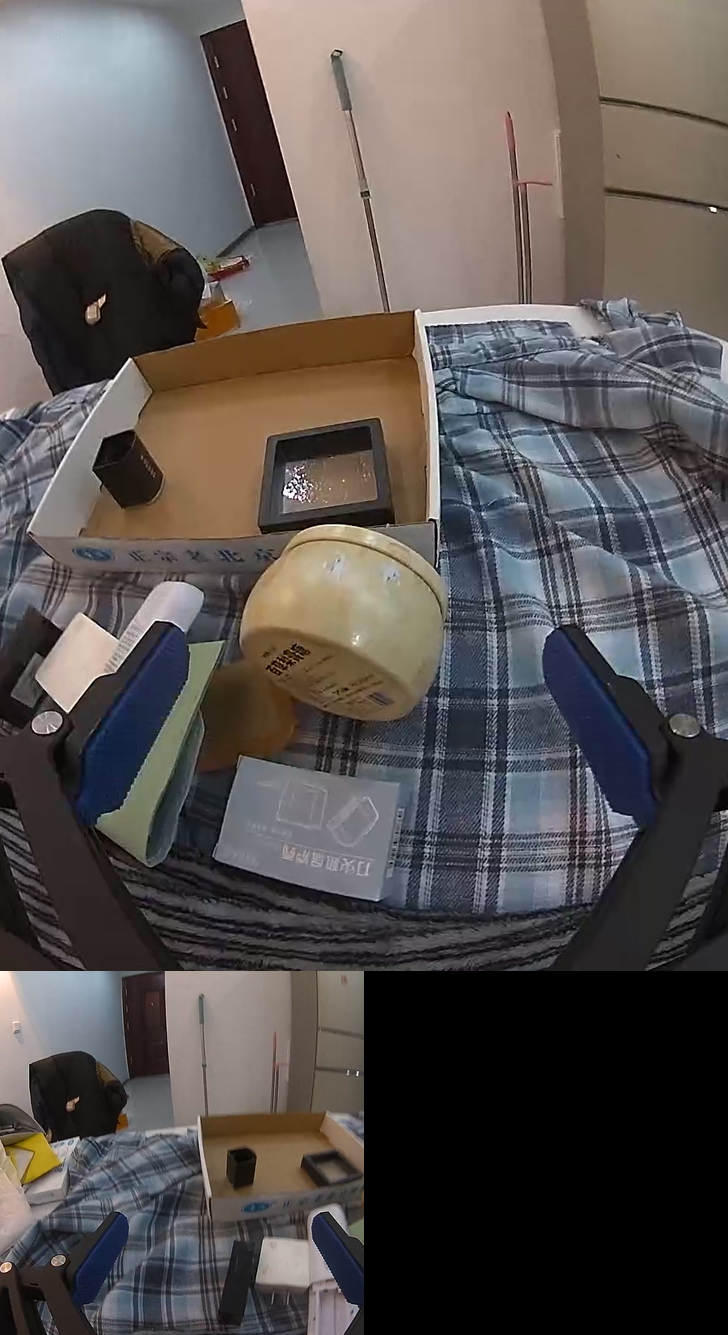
The distance from the camera to the fridge at (343, 1021) is 87.1 cm.
Of the white booklet at (53, 1183) and the yellow folder at (33, 1154), the one sitting further away is the yellow folder.
Looking through the camera, the black cup at (240, 1167) is about 24.6 cm away.
Between the black bar at (237, 1282) and the point at (210, 1062), the one closer to the camera is the black bar at (237, 1282).
The z-distance from the camera to the white case at (323, 1302) is 11.2 cm.
Relative to the camera, the black framed case at (331, 1168) sits at a depth of 26.5 cm.
